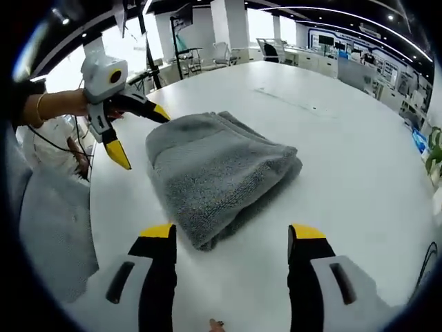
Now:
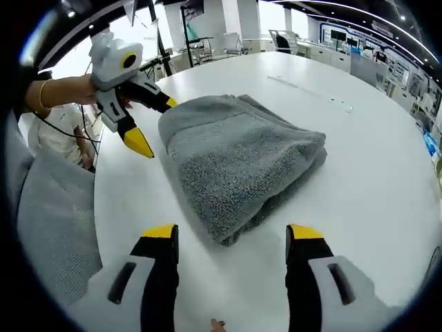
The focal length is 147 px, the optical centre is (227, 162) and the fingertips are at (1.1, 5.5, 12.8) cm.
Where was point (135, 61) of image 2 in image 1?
[121, 77]
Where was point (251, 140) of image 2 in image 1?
[226, 157]
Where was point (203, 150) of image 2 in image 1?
[184, 167]
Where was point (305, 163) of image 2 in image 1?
[276, 176]
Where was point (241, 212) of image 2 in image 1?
[214, 222]
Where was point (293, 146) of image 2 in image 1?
[263, 162]
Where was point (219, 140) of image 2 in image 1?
[199, 157]
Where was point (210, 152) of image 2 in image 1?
[189, 170]
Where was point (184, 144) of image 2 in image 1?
[167, 163]
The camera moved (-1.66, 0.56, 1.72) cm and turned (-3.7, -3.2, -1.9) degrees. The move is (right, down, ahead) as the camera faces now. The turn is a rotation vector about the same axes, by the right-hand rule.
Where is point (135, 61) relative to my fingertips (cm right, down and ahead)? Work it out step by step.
In image 1: (121, 77)
Lens distortion: too large to triangulate
Estimated depth ≈ 14.2 cm
Right of the camera ≈ -13.2 cm
Down from the camera ≈ -14.4 cm
Offset = (right, down, depth) − fingertips = (-13.2, -14.4, 14.2) − (1.1, 5.5, 12.8) = (-14.3, -19.9, 1.4) cm
Would the fingertips close on that exact spot? no
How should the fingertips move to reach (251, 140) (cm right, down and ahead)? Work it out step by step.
In image 1: (226, 157)
Lens distortion: small
Without the rotation = (226, 157) rotated by (3.7, 3.2, 1.9) degrees = (235, 148)
Shift in x = 235 − 251 = -16 px
Pixels from centre = 235 − 227 = 8 px
Depth = (focal length × move right − pixels from centre × move ahead) ÷ shift = (147 × (-1.66) − 8 × 1.72) ÷ (-16) = (-244.02 − 13.76) ÷ (-16) = -257.78 ÷ (-16) = 16.1 cm
Right of the camera = (x − centre x) × depth ÷ focal length = (251 − 227) × 16.1 ÷ 147 = 2.6 cm
Down from the camera = (y − centre y) × depth ÷ focal length = (140 − 162) × 16.1 ÷ 147 = -2.4 cm
Offset = (right, down, depth) − fingertips = (2.6, -2.4, 16.1) − (1.1, 5.5, 12.8) = (1.5, -7.9, 3.3) cm
Would the fingertips close on that exact spot? no
